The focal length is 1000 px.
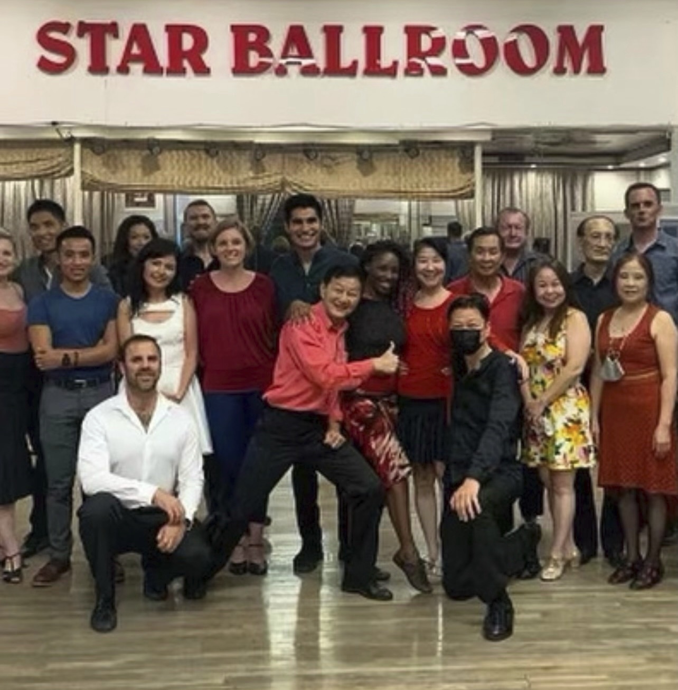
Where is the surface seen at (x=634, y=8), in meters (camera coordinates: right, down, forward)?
(1.89, -2.14, 6.35)

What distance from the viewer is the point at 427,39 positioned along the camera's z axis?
20.6 ft

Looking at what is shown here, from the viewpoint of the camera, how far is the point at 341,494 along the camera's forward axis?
4.23 m

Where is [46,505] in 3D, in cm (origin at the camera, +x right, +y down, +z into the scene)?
(-132, 73, 451)

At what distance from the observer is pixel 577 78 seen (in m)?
6.36

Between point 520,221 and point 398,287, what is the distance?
96 cm

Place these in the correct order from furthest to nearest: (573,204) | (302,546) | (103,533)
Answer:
1. (573,204)
2. (302,546)
3. (103,533)

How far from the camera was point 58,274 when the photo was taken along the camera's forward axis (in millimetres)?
4473

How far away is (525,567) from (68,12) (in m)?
4.30

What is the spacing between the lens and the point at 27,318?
13.6 feet

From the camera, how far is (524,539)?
3.96 meters

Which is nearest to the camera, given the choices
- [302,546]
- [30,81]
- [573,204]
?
[302,546]

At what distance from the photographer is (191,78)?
20.3 feet

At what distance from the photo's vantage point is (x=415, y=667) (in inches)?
134

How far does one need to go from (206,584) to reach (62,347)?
1153 millimetres

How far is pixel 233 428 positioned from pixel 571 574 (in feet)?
5.28

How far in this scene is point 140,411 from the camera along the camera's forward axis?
12.8 ft

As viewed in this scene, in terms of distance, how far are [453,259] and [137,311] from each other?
6.18 feet

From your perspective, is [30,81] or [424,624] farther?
[30,81]

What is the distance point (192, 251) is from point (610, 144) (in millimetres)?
5747

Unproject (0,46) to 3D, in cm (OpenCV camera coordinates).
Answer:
(-207, -182, 609)

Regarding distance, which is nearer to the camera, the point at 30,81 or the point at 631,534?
the point at 631,534
